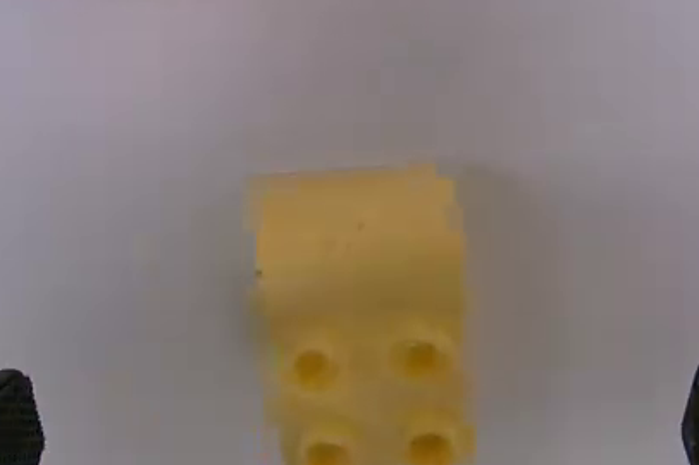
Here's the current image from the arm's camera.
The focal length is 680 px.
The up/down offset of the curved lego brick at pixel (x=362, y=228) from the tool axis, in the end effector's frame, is 0.020 metres up.
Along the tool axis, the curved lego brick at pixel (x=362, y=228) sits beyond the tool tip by 0.015 metres.
